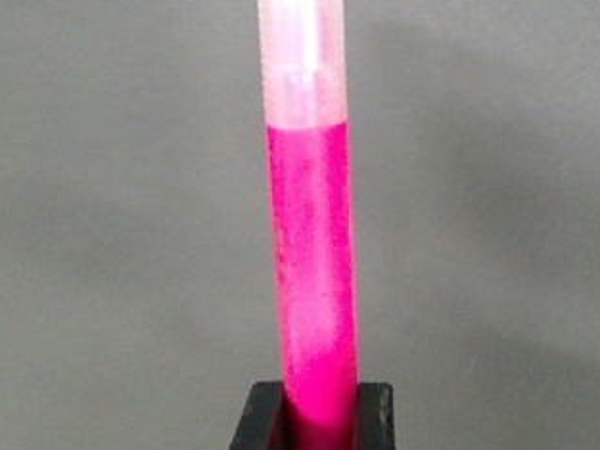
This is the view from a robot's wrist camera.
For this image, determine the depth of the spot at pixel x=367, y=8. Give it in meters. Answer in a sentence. The range from the camera to the spot at pixel x=367, y=8 is 0.231 meters.
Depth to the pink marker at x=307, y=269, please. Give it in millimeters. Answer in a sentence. The pink marker at x=307, y=269 appears at a camera distance of 140 millimeters.
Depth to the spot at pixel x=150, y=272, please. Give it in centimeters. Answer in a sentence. Along the camera's viewing axis, the spot at pixel x=150, y=272 is 27.8 centimeters out.
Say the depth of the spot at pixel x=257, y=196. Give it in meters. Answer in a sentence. Seen from the camera, the spot at pixel x=257, y=196 lies at a depth of 0.260 meters.
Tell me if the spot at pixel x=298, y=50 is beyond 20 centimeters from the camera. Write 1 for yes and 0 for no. 0
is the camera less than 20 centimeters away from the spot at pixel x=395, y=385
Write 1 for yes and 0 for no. 0
